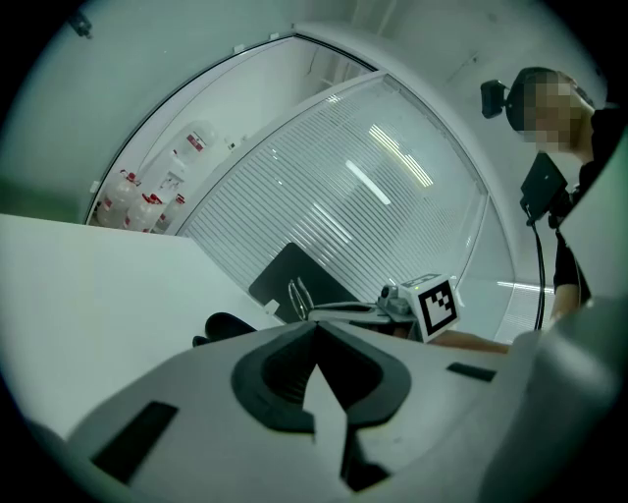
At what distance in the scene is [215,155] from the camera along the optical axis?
1.211 meters

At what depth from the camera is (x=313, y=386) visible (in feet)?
1.002

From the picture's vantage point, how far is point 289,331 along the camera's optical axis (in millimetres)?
86

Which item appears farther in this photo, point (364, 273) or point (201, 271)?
point (364, 273)

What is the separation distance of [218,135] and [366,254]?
5.677 ft

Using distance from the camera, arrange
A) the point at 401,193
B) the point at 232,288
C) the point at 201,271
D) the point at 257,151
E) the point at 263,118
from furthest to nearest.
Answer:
the point at 263,118 > the point at 401,193 > the point at 257,151 > the point at 232,288 > the point at 201,271

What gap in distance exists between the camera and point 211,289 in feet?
1.134

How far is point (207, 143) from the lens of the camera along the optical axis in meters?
1.047

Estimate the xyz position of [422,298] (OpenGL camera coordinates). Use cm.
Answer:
(12.3, -5.4, -14.4)

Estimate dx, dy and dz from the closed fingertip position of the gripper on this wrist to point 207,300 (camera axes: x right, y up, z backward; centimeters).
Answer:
(-26.2, -6.3, -18.9)

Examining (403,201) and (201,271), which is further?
(403,201)

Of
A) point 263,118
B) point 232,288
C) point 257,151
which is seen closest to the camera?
point 232,288

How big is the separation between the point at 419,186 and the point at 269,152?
0.709 m

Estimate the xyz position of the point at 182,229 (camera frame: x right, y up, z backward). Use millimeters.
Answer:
(-503, 83, -451)

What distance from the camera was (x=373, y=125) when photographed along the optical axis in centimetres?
58.1

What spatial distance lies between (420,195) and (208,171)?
5.903 feet

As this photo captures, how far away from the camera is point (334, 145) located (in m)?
0.547

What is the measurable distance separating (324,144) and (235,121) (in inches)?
54.76

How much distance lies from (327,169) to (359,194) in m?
0.162

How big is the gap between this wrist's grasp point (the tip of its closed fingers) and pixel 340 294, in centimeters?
40.0

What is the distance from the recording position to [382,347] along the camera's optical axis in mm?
66

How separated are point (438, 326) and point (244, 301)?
0.480 m

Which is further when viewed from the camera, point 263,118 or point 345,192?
point 263,118

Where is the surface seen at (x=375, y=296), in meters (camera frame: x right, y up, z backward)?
(0.247, -0.183, -0.565)

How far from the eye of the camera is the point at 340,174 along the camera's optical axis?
0.550 m

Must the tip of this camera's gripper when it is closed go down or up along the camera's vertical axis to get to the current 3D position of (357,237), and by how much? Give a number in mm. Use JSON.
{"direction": "up", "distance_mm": 107}

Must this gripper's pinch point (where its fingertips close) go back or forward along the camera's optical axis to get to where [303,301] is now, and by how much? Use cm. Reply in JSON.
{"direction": "forward", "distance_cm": 36.8}
